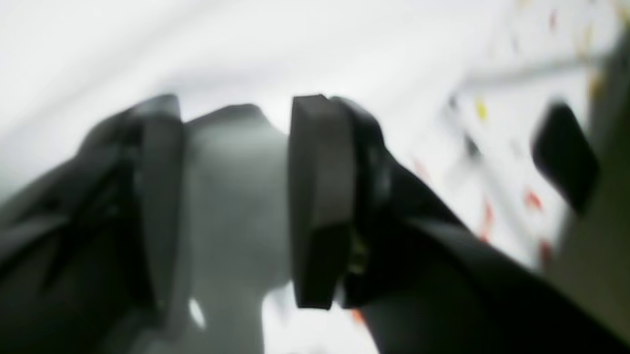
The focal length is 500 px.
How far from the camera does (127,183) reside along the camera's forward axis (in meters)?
0.085

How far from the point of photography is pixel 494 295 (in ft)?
0.221

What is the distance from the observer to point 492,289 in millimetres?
68

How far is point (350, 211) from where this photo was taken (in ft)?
0.280

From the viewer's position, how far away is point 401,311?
0.085 m

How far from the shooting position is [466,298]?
70mm

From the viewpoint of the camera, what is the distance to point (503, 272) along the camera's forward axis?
2.79 inches
